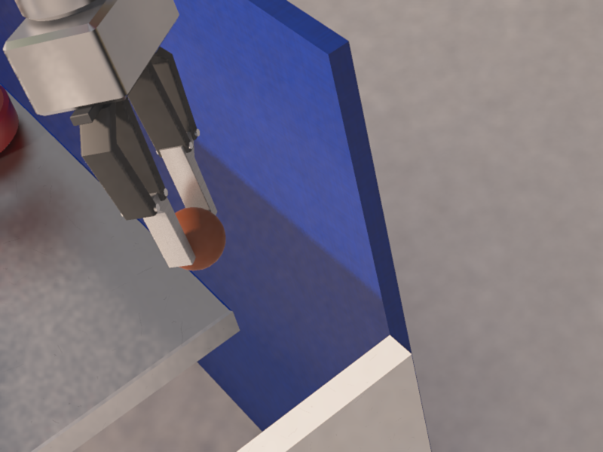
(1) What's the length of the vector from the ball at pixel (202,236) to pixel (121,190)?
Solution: 74 millimetres
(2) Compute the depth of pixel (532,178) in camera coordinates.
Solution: 2183 millimetres
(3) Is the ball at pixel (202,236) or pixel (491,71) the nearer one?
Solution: The ball at pixel (202,236)
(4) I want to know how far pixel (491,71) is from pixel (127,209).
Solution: 1832 millimetres
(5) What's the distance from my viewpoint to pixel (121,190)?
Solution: 656 millimetres
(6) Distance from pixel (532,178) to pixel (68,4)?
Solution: 1668 millimetres
